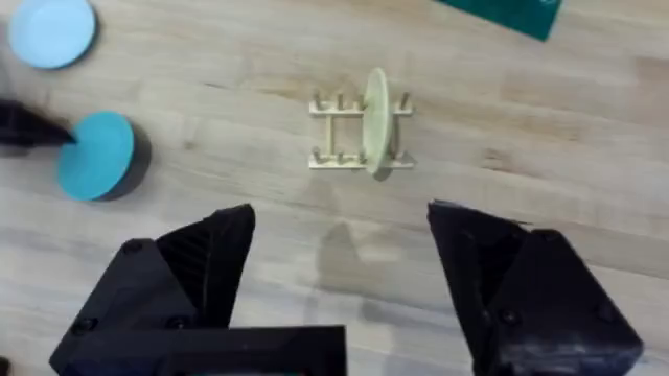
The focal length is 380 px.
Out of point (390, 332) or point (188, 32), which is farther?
point (188, 32)

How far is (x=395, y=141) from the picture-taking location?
1.561ft

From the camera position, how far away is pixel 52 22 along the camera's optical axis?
0.513 meters

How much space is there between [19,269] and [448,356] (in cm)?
52.7

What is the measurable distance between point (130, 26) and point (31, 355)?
1.405ft

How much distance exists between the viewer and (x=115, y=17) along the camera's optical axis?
0.515m

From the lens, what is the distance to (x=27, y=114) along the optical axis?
42.8 centimetres

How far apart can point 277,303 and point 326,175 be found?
16.3cm

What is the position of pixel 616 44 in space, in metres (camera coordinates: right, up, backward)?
(0.354, 0.177, -0.488)

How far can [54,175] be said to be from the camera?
1.590ft

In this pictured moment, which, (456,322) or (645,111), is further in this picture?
(645,111)

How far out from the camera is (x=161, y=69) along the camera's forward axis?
1.647ft

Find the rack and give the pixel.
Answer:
(337, 133)

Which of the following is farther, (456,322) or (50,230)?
(50,230)

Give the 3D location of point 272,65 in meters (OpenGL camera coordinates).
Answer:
(-0.087, 0.153, -0.498)

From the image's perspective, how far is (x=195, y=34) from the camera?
50.8 cm

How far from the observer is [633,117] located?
472mm

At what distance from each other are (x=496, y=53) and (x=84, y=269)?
22.87 inches
